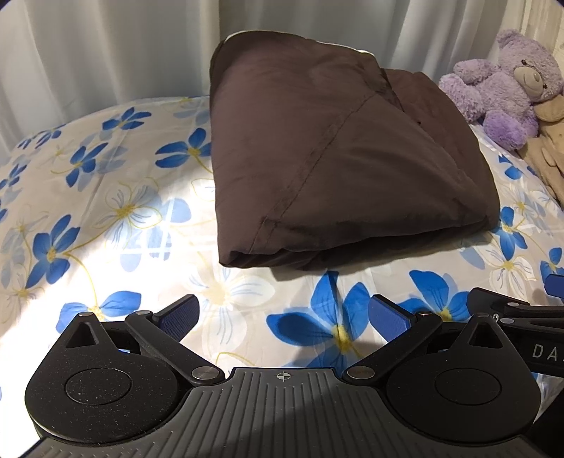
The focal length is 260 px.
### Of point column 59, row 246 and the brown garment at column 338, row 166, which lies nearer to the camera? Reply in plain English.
The brown garment at column 338, row 166 is closest.

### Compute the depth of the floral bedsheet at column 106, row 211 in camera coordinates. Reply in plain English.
Maybe 26.4 cm.

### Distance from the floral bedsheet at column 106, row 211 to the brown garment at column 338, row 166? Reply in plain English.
That's roughly 26.5 cm.

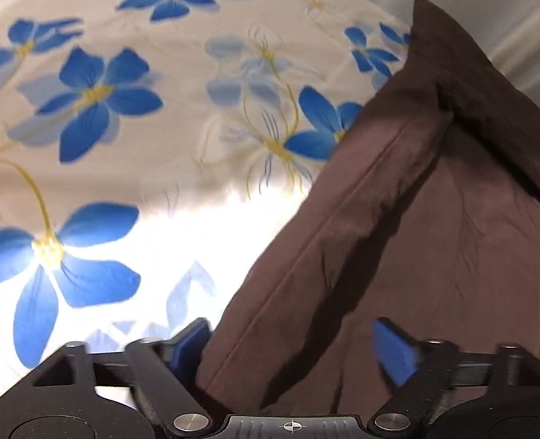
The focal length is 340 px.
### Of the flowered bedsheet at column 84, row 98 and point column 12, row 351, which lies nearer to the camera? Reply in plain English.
Point column 12, row 351 is closest.

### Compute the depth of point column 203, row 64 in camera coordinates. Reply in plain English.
Maybe 25.3 cm.

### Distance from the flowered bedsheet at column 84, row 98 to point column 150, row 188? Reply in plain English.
That's roughly 9.6 cm.

